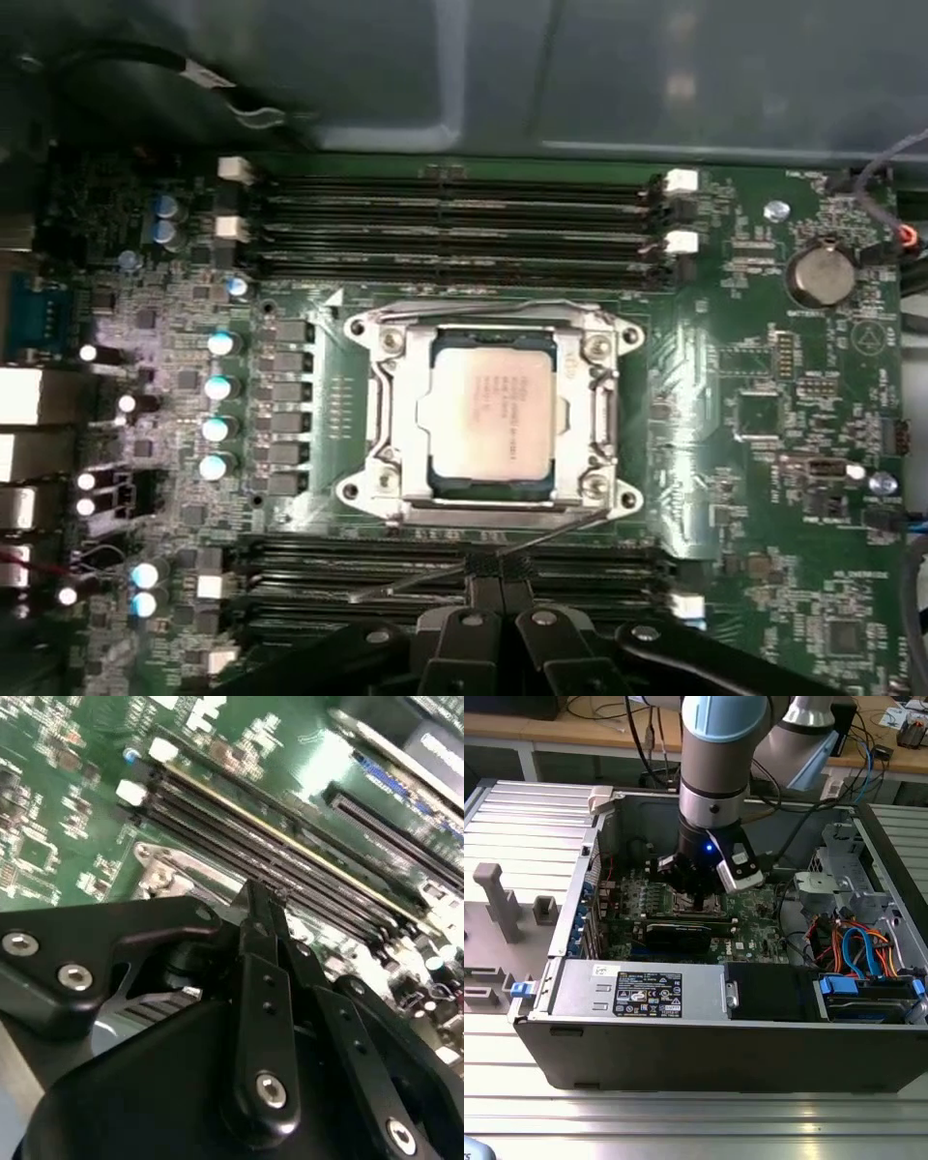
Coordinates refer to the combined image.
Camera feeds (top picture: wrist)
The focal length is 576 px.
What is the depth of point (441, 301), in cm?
19.9
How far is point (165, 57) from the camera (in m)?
0.153
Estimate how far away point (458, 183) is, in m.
0.199
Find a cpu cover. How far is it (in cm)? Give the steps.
Location: (393, 420)
Opposite edges: (489, 305), (489, 506)
Size in pixels = 506 − 305 = 201 px
True size ≈ 6.8 cm
Depth = focal length × true size / size in pixels = 576 × 6.8 / 201 = 19.5 cm
